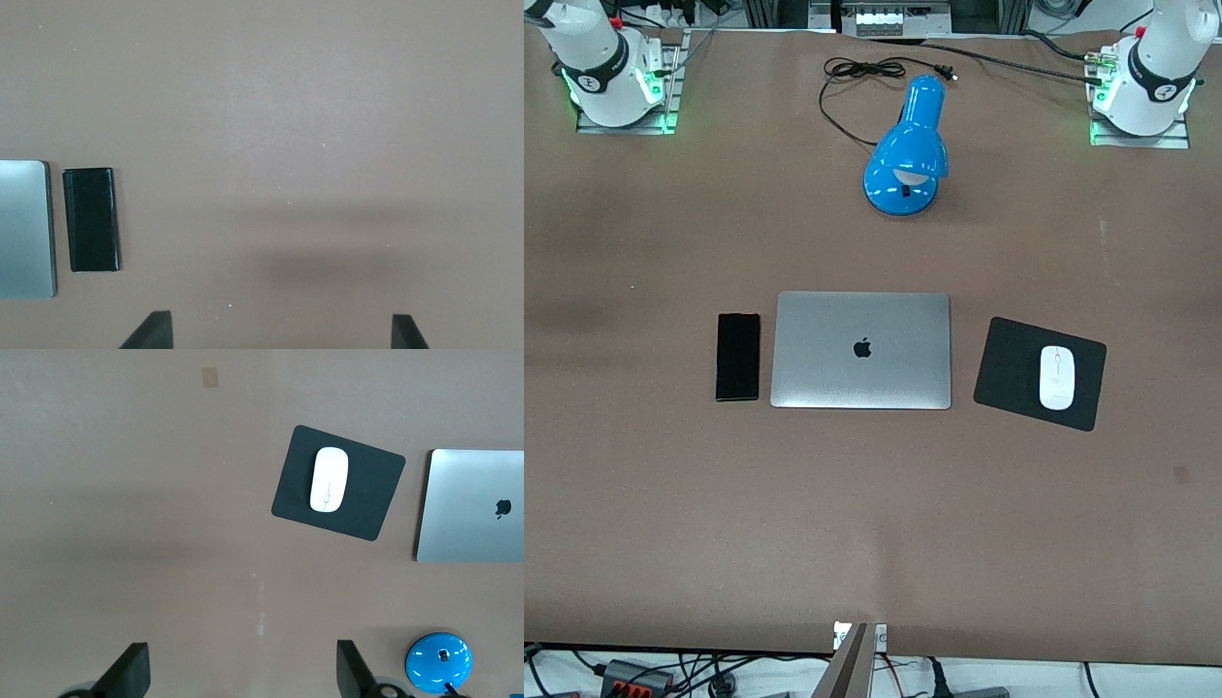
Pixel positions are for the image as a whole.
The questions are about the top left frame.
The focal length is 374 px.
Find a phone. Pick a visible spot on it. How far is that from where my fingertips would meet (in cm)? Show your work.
Where the fingertips would meet: pixel (286, 322), depth ≈ 16.4 cm
Phone: pixel (91, 219), depth ≈ 55.4 cm
Ahead = object depth - fingertip depth = 55.4 - 16.4 = 39.0 cm
Right of the fingertips ≈ -31.6 cm
Down from the fingertips ≈ -1.1 cm
Distance = sqrt(ahead^2 + right^2 + down^2) = sqrt(39.0^2 + (-31.6)^2 + (-1.1)^2) = 50.2 cm
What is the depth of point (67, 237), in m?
0.56
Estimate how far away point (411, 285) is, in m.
0.57
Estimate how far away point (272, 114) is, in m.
0.54
